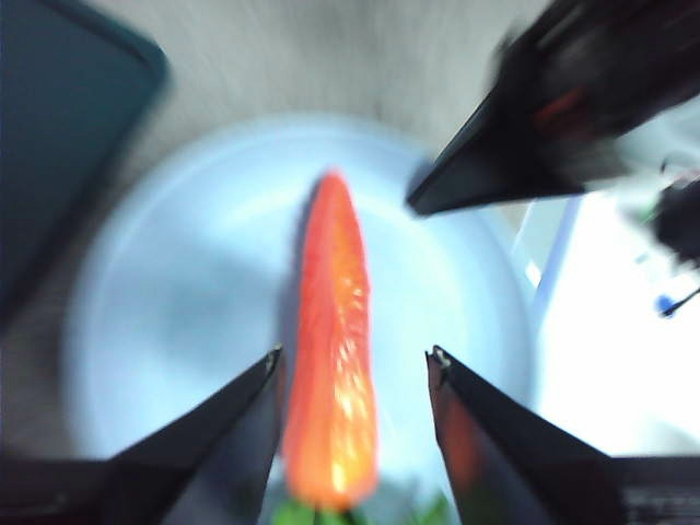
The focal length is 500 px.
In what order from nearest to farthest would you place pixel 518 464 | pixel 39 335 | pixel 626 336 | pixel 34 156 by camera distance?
pixel 518 464, pixel 39 335, pixel 34 156, pixel 626 336

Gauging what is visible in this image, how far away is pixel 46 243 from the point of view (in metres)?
0.262

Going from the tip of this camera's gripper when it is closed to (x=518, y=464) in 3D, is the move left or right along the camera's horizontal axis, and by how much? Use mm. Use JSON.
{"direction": "right", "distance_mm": 25}

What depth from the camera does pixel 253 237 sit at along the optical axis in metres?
0.283

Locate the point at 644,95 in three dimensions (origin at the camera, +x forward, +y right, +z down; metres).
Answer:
(0.157, 0.090, -0.053)

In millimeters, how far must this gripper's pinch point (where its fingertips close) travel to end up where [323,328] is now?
96

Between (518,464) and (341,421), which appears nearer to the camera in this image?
(518,464)

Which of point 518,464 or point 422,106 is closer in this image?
point 518,464

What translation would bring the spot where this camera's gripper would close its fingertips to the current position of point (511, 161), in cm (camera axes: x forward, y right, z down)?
(7.2, 6.3, -6.9)

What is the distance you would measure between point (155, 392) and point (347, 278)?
108mm

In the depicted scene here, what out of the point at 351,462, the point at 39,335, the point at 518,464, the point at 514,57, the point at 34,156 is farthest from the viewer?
the point at 34,156

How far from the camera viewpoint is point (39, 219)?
264 mm

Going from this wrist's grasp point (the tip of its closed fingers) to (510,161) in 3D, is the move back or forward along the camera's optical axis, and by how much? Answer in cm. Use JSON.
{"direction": "forward", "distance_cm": 7.2}

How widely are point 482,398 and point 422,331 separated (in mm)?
197

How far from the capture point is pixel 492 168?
0.691 feet

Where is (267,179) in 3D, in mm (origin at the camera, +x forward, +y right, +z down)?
(296, -54, -50)

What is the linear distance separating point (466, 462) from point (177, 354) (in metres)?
0.186

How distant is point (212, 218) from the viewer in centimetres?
28.2

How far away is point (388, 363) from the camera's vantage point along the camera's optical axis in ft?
0.934

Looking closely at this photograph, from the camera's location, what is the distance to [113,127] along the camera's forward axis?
288 mm

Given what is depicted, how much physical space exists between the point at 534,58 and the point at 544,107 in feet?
0.058

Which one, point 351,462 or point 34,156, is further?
point 34,156

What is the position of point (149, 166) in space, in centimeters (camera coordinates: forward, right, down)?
(28.8, -12.1, -5.6)

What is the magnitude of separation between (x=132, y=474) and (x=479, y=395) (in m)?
0.066

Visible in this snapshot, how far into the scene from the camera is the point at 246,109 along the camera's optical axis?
314 mm

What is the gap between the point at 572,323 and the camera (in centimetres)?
33.7

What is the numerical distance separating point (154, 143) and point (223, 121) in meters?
0.043
